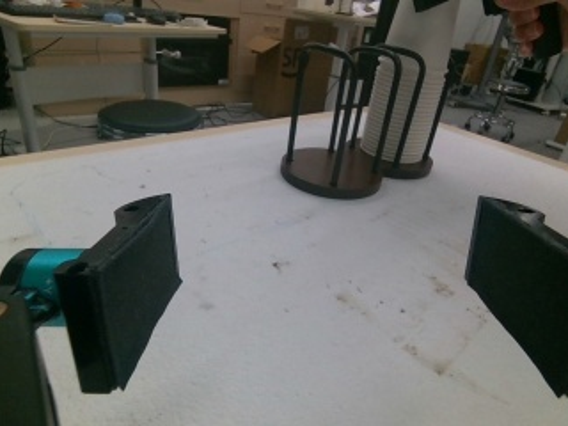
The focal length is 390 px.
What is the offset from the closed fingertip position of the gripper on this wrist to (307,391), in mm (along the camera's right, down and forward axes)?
(1, 79, 73)

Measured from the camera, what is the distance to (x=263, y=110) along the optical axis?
3.017 metres

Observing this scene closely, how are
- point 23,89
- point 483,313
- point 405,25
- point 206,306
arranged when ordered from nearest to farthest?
point 206,306 → point 483,313 → point 405,25 → point 23,89

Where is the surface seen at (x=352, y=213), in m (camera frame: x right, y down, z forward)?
(0.062, 0.001, 0.349)

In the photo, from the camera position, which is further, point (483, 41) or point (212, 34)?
point (483, 41)

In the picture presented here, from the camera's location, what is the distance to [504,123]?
3.445 meters

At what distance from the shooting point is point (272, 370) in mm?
194

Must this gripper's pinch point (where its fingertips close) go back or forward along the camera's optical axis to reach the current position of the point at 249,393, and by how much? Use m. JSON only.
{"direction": "forward", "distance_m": 0.069}

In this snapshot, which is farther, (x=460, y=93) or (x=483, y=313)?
(x=460, y=93)

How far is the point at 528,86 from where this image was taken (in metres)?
4.174

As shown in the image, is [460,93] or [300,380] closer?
[300,380]

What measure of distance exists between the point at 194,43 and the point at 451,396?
300.4 cm

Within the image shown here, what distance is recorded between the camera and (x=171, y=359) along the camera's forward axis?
0.634ft

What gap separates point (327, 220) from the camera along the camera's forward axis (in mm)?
333

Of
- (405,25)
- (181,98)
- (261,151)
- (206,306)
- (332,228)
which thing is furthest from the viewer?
(181,98)

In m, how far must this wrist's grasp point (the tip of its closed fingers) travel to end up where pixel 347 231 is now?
0.212

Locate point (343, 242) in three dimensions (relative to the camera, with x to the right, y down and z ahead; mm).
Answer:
(47, 23, 306)

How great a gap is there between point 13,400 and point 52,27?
1.409m

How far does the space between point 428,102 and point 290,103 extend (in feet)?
8.466

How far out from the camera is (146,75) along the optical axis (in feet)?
6.372

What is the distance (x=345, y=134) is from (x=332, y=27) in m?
2.623

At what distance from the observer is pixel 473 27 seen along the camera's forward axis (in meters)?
4.418

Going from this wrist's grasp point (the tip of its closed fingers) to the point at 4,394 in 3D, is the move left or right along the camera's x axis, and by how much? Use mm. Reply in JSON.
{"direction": "left", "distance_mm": 43}

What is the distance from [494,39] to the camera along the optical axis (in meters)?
4.174

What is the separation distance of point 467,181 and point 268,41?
2656mm

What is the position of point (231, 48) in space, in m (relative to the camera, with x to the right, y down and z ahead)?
(-0.401, -1.261, 2.955)

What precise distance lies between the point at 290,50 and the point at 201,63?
2.266 feet
